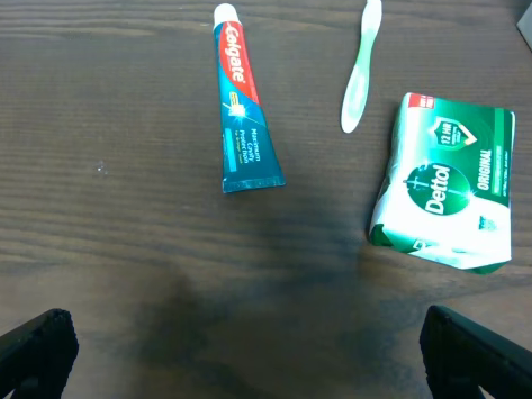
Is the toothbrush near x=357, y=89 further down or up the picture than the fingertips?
In the picture, the toothbrush near x=357, y=89 appears further up.

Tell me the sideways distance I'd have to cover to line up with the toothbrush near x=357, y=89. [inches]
Should be 2.9 in right.

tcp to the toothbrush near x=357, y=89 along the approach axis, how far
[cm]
16.4 cm or so.

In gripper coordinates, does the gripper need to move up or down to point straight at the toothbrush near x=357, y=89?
You'd move up.

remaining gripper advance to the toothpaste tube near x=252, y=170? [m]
Approximately 0.118 m.

